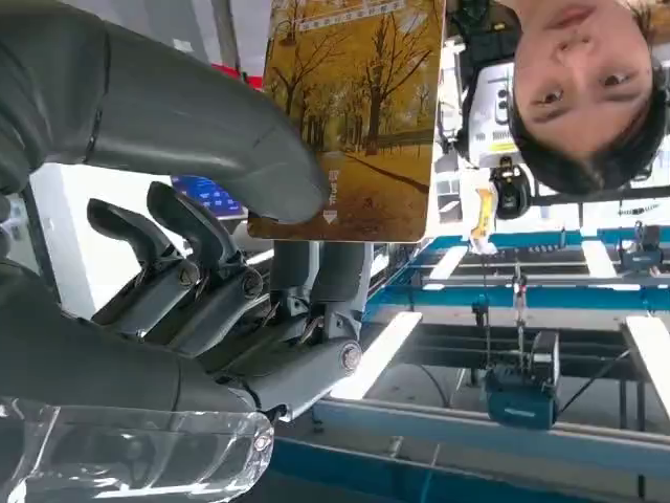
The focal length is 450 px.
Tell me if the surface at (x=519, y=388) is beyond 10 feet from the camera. No
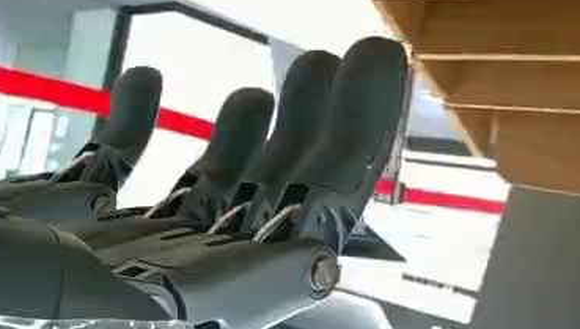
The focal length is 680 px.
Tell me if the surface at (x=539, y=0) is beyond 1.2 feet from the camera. No
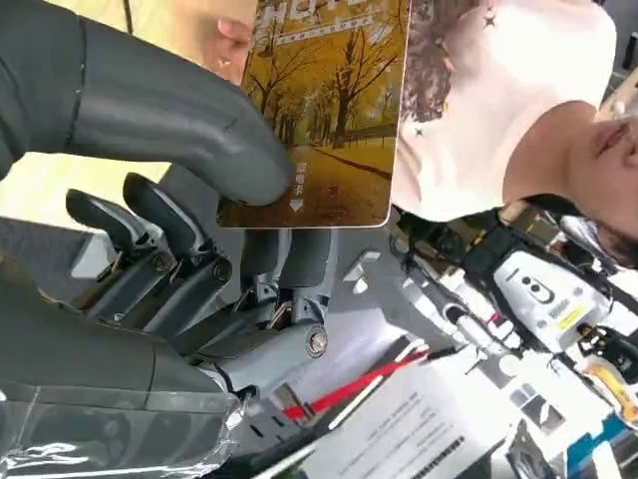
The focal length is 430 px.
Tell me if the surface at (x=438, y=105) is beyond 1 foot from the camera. Yes
